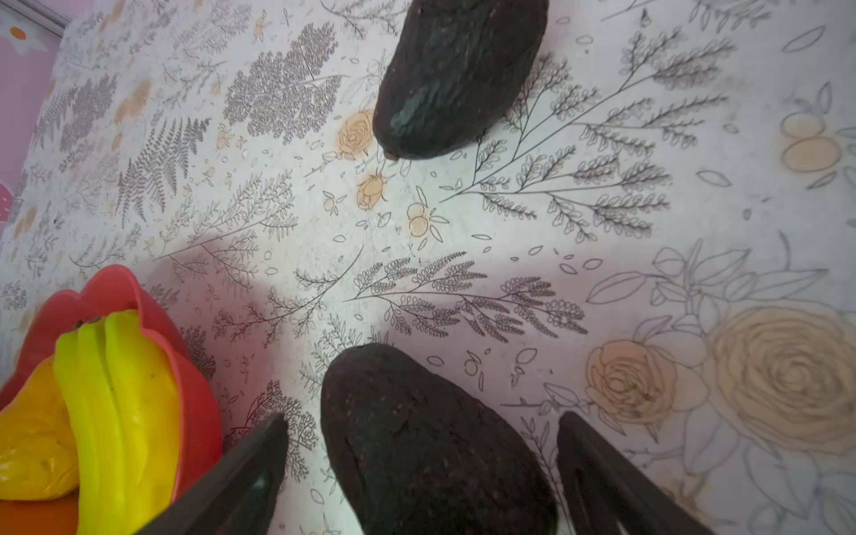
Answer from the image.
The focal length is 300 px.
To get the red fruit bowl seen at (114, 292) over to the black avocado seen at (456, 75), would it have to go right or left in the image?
Right.
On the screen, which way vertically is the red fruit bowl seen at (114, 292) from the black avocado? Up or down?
Down.
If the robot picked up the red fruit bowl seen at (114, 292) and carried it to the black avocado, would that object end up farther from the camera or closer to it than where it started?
Closer.
